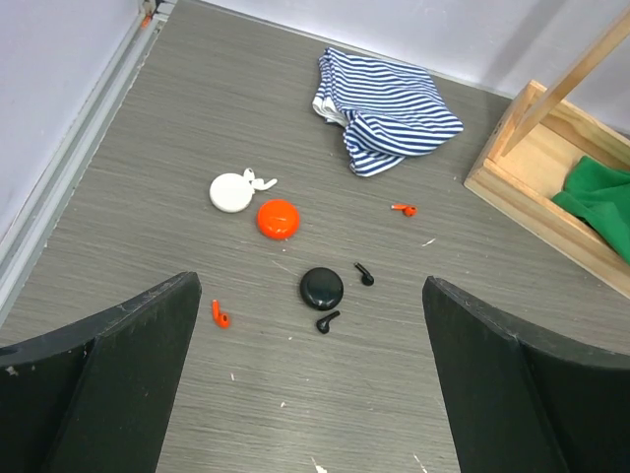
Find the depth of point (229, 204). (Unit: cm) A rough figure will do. about 44 cm
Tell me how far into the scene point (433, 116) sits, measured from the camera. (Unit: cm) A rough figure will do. about 56 cm
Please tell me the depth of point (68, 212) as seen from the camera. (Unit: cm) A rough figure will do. about 41 cm
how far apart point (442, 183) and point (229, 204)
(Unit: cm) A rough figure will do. about 30 cm
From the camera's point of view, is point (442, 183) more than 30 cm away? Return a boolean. true
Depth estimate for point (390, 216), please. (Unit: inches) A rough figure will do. about 20 in
